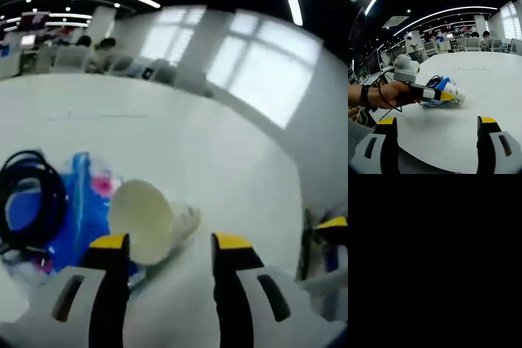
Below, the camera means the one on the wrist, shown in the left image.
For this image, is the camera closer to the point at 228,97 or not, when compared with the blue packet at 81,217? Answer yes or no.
No
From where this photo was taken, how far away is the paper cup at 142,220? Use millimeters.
111 mm
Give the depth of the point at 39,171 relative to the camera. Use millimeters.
125 mm
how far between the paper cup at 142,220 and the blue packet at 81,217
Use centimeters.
5.0 cm
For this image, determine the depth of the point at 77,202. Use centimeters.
10.8 cm
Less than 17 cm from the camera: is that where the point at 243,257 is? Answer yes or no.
Yes
